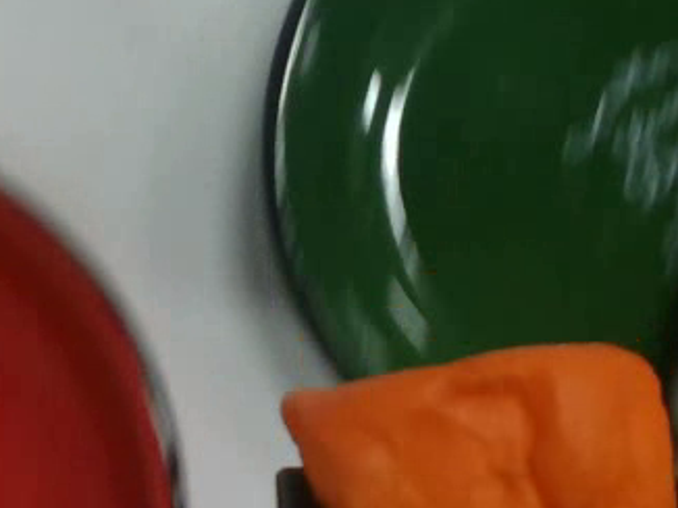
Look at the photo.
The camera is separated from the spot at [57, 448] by 343 mm.
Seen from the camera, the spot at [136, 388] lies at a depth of 320 mm.
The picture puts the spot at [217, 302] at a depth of 354 mm.
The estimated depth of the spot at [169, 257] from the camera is 357 mm.
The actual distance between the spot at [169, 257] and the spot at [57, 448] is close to 62 mm.
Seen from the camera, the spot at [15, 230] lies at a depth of 329 mm.
